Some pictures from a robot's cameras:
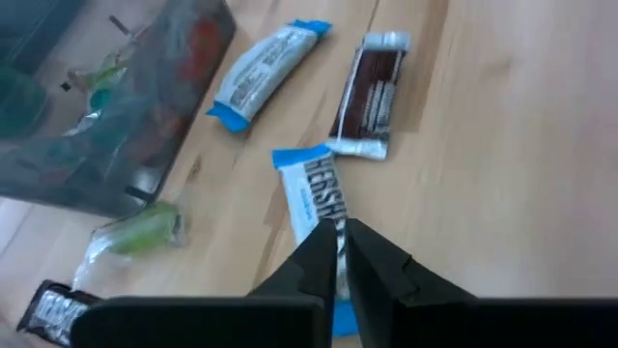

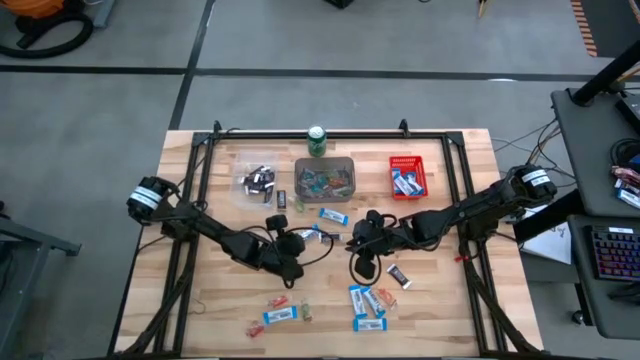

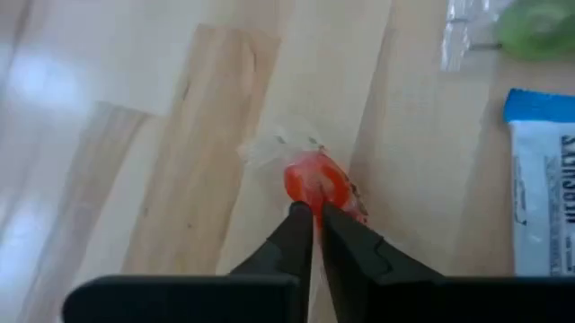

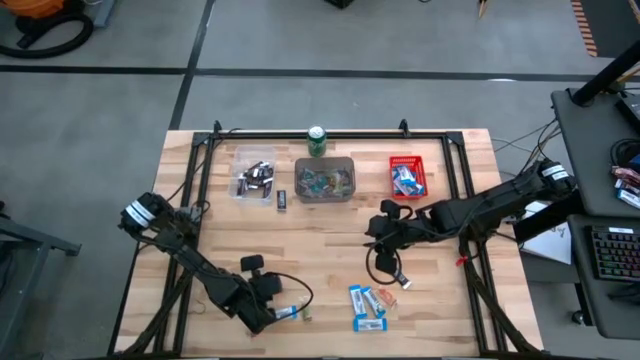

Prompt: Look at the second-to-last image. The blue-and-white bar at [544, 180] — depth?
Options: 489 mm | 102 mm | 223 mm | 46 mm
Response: 102 mm

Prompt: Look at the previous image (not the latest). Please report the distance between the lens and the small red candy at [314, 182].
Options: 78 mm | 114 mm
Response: 114 mm

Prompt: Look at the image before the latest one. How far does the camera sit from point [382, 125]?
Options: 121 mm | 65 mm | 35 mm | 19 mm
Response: 121 mm

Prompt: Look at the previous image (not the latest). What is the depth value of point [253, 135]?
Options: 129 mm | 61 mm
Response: 129 mm

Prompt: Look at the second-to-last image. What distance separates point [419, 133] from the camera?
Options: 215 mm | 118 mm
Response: 118 mm

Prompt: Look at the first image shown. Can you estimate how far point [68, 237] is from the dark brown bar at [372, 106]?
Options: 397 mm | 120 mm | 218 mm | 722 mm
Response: 218 mm

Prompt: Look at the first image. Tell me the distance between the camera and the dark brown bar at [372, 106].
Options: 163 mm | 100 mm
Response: 163 mm

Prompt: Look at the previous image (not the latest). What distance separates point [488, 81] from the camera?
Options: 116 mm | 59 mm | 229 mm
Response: 116 mm

